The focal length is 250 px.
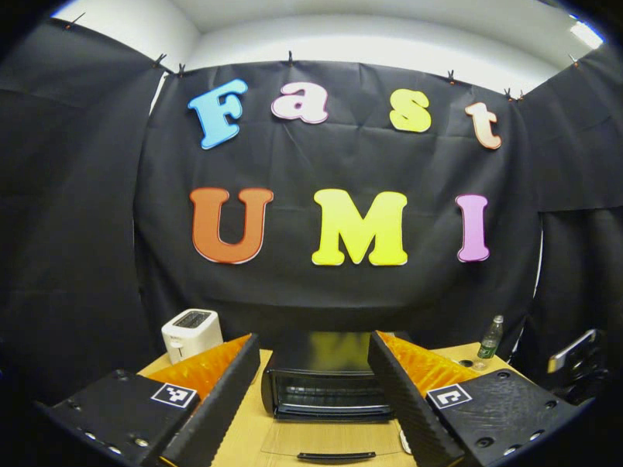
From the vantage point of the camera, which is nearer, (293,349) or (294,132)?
(293,349)

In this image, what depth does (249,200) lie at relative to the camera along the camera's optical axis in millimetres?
792

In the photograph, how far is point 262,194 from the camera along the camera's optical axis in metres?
0.79

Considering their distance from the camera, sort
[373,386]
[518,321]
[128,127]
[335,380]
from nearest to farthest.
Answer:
[335,380], [373,386], [128,127], [518,321]

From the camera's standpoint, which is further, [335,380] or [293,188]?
[293,188]

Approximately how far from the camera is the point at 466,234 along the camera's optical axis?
77.2cm

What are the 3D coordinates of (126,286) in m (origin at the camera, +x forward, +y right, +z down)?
(0.682, -0.662, 0.219)

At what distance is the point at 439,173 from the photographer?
2.595 ft

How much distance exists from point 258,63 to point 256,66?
23 mm

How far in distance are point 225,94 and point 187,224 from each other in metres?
0.61

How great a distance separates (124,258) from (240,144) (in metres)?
0.62

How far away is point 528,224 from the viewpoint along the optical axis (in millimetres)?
713

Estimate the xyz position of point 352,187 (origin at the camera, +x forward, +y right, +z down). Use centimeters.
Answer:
(80.4, 13.8, -17.6)

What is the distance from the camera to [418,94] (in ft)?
2.65

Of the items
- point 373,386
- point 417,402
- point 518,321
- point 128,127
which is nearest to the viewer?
point 417,402

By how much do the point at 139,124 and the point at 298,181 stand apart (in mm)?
684

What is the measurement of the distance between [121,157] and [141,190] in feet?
0.54

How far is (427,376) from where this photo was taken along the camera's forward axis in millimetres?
83

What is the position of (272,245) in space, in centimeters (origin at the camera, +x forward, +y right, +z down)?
(78.9, -12.6, 4.6)

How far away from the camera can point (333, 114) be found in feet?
2.65

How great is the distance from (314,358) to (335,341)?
91 mm

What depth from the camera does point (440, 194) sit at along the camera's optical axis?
0.79 metres

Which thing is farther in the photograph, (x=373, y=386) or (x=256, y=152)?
(x=256, y=152)
